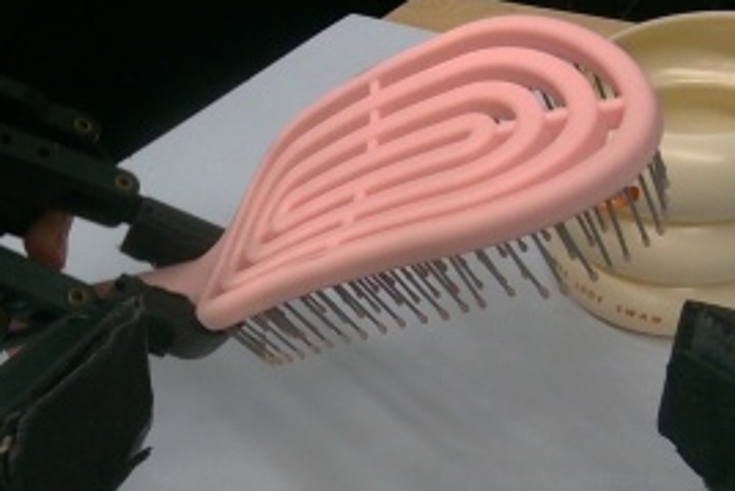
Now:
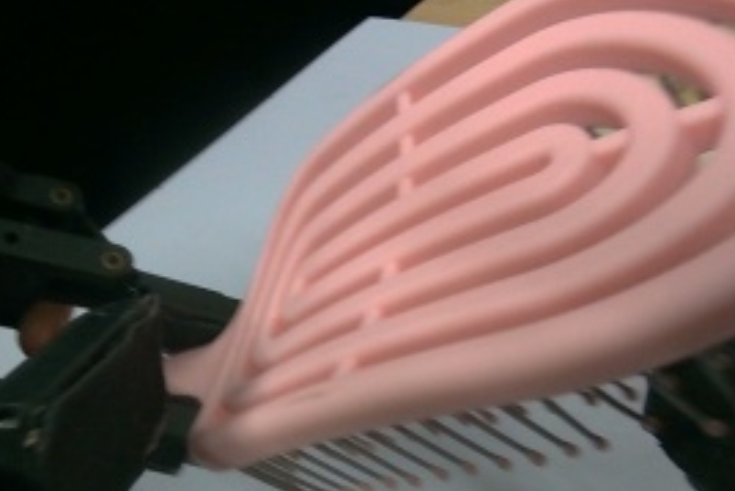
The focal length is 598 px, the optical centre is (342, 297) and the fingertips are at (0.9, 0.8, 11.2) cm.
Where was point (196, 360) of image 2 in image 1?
[186, 269]
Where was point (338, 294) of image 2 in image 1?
[321, 211]
